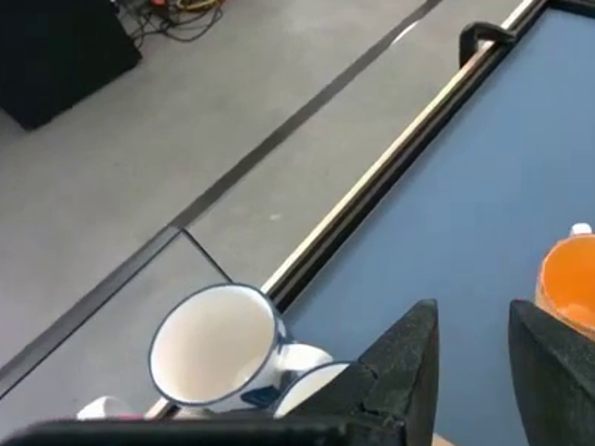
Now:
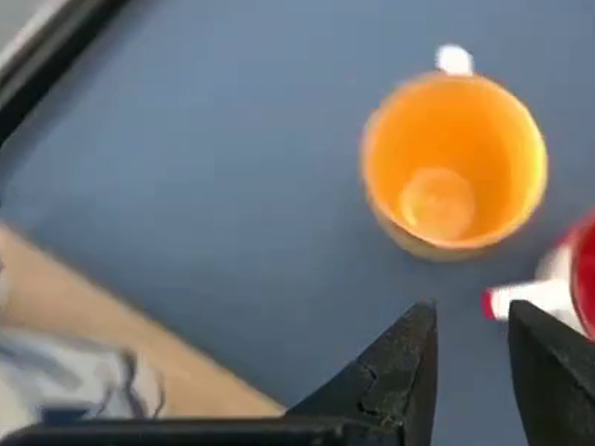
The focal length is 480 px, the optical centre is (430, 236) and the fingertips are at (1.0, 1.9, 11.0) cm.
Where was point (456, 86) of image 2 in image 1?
[588, 239]
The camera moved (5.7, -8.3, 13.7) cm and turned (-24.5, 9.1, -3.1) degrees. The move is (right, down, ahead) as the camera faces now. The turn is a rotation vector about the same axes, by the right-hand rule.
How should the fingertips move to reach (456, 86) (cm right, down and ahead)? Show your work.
Match in image 1: (588, 239)
Lens distortion: small
Corrected for the turn = (588, 239) rotated by (24.5, -9.1, 3.1) degrees = (522, 32)
Parallax in x = 522 - 456 = 66 px
Pixels from centre = 522 - 430 = 92 px
Depth = (focal length * move right - pixels from centre * move ahead) / parallax = (480 * 5.7 - 92 * 13.7) / 66 = (2736 - 1260.4) / 66 = 1475.6 / 66 = 22.4 cm
Right of the camera = (x - centre x) * depth / focal length = (456 - 430) * 22.4 / 480 = 1.2 cm
Down from the camera = (y - centre y) * depth / focal length = (86 - 236) * 22.4 / 480 = -7.0 cm
Offset = (right, down, depth) - fingertips = (1.2, -7.0, 22.4) - (1.0, 1.9, 11.0) = (0.2, -8.9, 11.4) cm
Between the fingers? no
